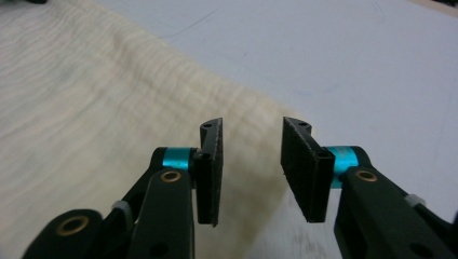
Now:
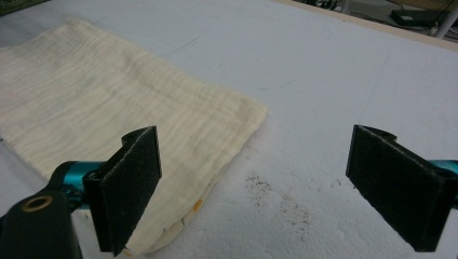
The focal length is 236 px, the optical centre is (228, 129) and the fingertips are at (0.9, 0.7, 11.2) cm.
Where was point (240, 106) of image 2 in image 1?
[277, 118]
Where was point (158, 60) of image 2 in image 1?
[159, 44]
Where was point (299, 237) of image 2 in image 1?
out of view
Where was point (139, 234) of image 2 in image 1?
out of view
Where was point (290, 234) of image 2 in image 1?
out of view
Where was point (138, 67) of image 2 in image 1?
[131, 51]
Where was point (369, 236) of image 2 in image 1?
out of view
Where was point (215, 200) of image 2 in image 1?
out of view
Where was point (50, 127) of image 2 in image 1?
[5, 149]
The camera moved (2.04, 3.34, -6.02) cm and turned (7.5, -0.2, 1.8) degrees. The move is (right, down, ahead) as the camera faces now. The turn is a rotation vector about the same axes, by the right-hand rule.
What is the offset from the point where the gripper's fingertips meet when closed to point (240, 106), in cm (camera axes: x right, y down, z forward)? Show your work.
In image 1: (277, 118)
Lens distortion: small
With the camera's turn undone = (277, 118) rotated by (-7.5, 0.2, -1.8) degrees = (278, 147)
Disparity in y = 147 − 106 = 41 px
Pixels from centre = 147 − 129 = 18 px
Depth = (focal length × move down − pixels from centre × move ahead) / disparity = (236 × 3.34 − 18 × (-6.02)) / 41 = (788.24 − (-108.36)) / 41 = 896.6 / 41 = 21.9 cm
Right of the camera = (x − centre x) × depth / focal length = (240 − 228) × 21.9 / 236 = 1.1 cm
Down from the camera = (y − centre y) × depth / focal length = (106 − 129) × 21.9 / 236 = -2.1 cm
From the fingertips = (right, down, depth) − fingertips = (1.1, -2.1, 21.9) − (0.9, 0.7, 11.2) = (0.2, -2.8, 10.7) cm
Between the fingers? no
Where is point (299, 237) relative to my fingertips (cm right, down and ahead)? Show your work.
In image 1: out of view, so can't triangulate
Depth by eye ≈ 13.9 cm
Right of the camera = (x − centre x) × depth / focal length = (299 − 228) × 13.9 / 236 = 4.2 cm
Down from the camera = (y − centre y) × depth / focal length = (237 − 129) × 13.9 / 236 = 6.4 cm
From the fingertips = (right, down, depth) − fingertips = (4.2, 6.4, 13.9) − (0.9, 0.7, 11.2) = (3.3, 5.7, 2.7) cm
Between the fingers? no
